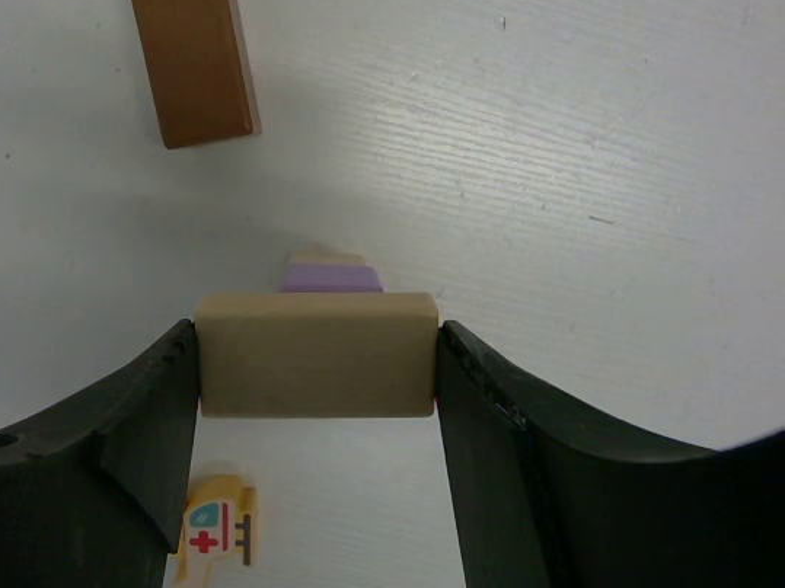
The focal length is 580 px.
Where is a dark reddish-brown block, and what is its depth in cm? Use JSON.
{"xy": [192, 42], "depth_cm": 17.8}
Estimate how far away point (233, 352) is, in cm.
13.9
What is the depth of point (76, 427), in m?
0.081
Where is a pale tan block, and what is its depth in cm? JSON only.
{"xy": [318, 370], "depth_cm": 14.0}
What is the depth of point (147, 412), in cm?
9.6
